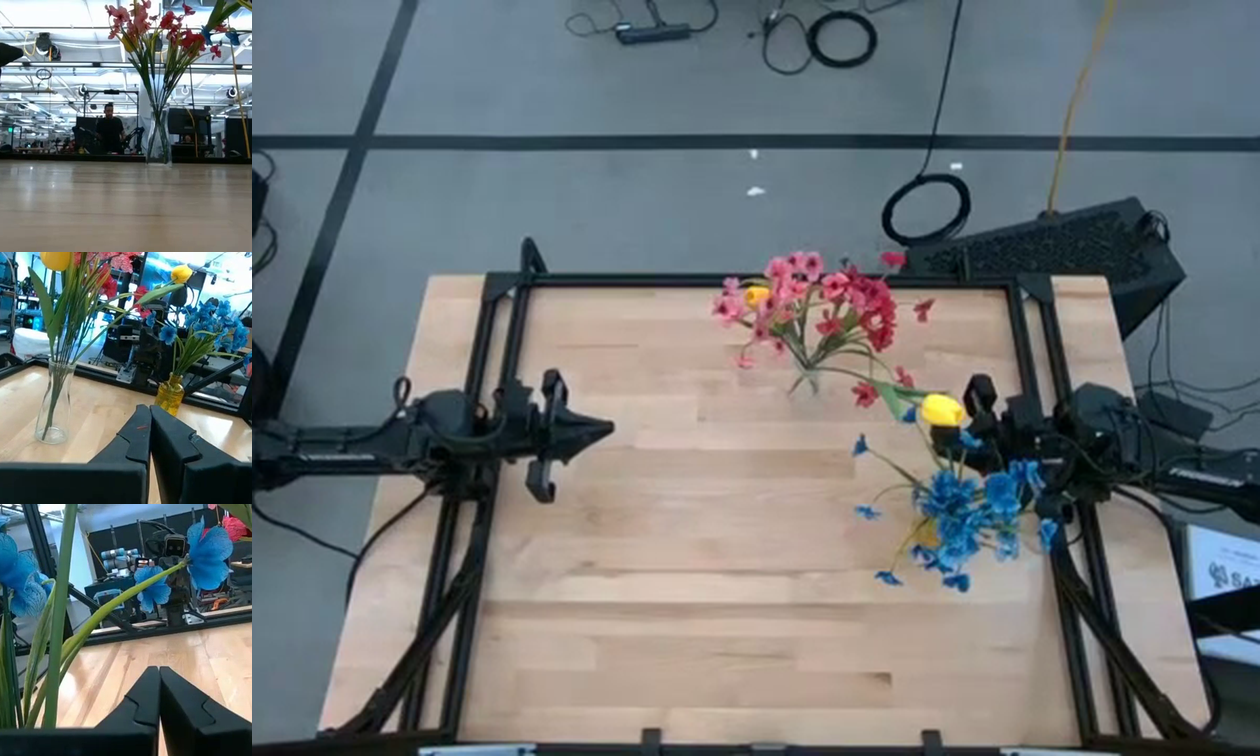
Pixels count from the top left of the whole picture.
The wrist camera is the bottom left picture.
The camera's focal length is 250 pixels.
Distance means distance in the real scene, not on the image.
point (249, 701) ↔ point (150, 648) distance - 0.331 m
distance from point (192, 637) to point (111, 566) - 2.354 m
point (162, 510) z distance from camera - 4.333 m
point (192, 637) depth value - 0.684 m
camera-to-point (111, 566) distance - 2.880 m
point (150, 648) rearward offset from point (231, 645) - 0.092 m
